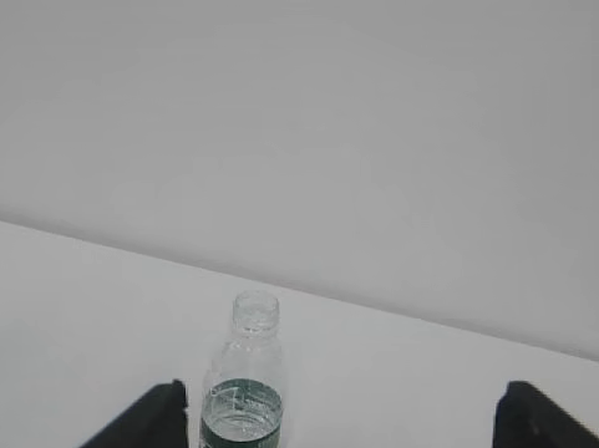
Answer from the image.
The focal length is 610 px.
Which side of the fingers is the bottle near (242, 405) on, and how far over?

left: 6.0 cm

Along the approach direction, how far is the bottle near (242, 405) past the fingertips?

23.7 cm

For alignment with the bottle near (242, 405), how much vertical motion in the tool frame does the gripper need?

down: 17.4 cm

